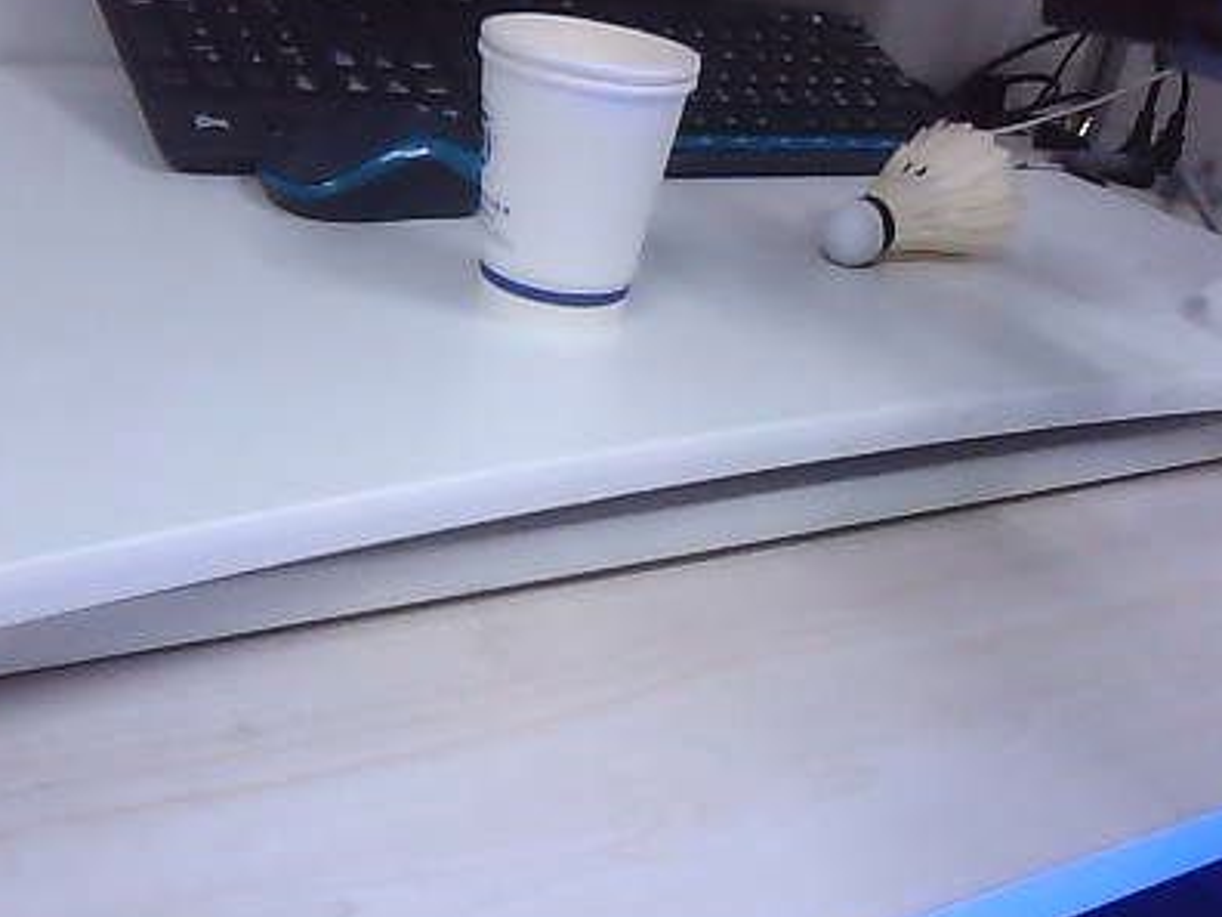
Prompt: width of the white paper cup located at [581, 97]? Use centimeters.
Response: I'd put it at 6.0 cm.

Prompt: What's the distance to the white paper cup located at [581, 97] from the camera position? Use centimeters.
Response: 44.8 cm or so.

